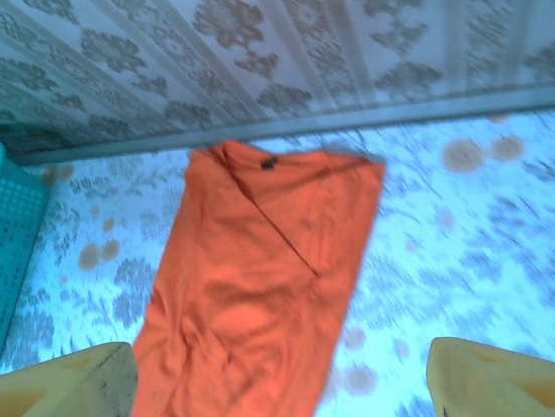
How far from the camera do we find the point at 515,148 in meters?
0.378

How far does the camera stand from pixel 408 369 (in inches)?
14.33

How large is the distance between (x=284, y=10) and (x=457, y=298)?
29.9 cm

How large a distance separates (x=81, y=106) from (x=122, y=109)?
5.8 cm

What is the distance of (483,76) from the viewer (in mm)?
394

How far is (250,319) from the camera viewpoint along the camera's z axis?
420mm

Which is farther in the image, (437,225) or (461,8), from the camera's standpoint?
(437,225)

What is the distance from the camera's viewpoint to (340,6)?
1.058 ft

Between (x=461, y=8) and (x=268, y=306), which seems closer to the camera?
(x=461, y=8)

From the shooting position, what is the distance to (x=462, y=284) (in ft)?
1.197

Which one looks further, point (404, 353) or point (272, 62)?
point (272, 62)

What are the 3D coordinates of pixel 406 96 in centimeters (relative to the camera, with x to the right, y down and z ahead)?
(14.5, -12.5, 44.1)

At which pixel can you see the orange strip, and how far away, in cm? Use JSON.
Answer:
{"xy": [265, 288], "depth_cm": 42.6}

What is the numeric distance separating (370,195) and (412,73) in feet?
0.431

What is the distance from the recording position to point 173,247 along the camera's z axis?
49.8 centimetres

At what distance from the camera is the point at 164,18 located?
0.355 metres

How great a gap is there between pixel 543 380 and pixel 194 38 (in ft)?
1.261

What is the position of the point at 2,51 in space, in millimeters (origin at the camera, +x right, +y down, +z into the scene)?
(-299, -171, 423)
